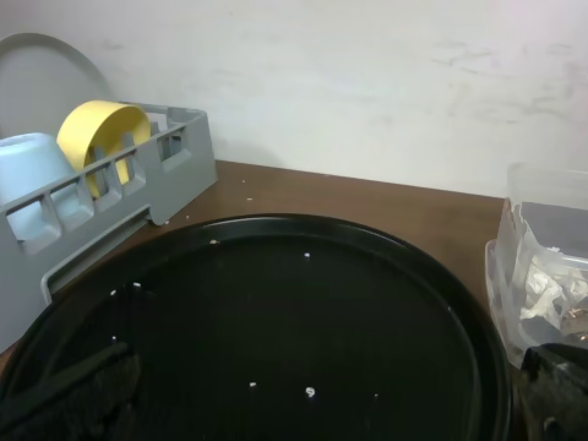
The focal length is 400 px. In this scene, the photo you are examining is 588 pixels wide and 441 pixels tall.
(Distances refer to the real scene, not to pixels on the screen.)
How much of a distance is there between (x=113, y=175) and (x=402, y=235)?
0.328 m

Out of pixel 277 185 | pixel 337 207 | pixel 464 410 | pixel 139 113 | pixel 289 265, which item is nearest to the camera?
pixel 464 410

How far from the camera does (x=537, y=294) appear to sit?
10.88 inches

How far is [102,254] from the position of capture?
0.424m

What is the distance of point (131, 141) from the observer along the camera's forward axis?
0.493 meters

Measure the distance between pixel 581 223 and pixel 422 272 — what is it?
0.703 ft

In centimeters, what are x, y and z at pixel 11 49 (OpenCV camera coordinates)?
(-32.1, -19.6, 47.9)

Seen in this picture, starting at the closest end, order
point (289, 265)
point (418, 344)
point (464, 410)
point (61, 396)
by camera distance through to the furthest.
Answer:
point (61, 396) → point (464, 410) → point (418, 344) → point (289, 265)

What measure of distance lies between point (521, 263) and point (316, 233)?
23.4 cm

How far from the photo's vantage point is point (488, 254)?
0.416 meters

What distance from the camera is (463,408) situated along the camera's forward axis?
26.6 cm

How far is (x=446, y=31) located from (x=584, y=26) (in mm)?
158

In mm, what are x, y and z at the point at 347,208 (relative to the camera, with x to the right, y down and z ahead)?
(74, -16, 543)

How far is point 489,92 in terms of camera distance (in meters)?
0.507

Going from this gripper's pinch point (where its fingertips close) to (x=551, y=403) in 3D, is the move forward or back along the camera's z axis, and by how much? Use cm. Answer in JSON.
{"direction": "back", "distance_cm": 1.7}

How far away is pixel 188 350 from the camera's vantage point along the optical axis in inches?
12.58

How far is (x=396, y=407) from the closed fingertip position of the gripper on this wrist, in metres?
0.209

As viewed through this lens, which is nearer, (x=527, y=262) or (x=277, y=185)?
(x=527, y=262)

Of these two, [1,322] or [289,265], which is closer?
[1,322]

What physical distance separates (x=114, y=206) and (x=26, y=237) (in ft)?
0.281

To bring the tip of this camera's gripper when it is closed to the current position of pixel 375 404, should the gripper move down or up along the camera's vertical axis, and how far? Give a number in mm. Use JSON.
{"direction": "down", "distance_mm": 93}

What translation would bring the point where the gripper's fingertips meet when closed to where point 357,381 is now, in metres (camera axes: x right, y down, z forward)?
(0.039, 0.084, 0.194)

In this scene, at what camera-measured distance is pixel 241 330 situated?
1.108 ft

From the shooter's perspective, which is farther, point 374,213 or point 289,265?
point 374,213

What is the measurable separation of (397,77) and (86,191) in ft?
1.341

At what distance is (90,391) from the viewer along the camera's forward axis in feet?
0.261

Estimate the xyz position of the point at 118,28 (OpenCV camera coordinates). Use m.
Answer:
(-0.277, -0.304, 0.650)
